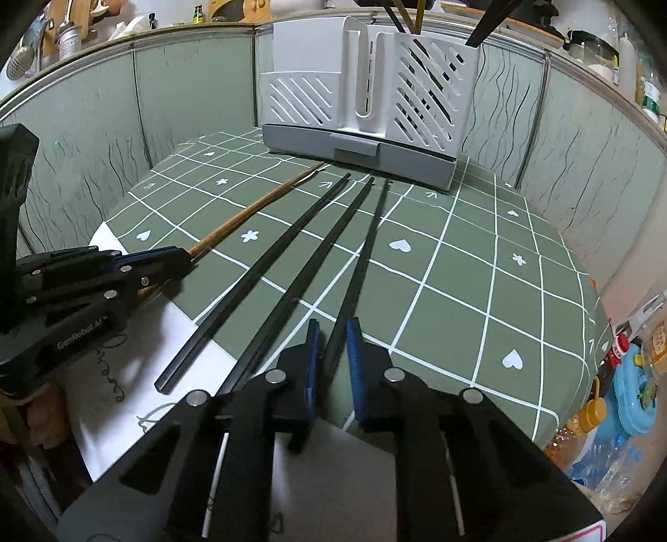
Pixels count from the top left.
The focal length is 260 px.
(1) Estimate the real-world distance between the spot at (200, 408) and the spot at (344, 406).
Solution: 0.064 m
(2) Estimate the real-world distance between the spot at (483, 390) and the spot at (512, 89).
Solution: 0.635 m
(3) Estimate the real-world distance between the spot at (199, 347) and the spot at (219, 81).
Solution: 0.880 m
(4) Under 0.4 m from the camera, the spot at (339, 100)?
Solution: yes
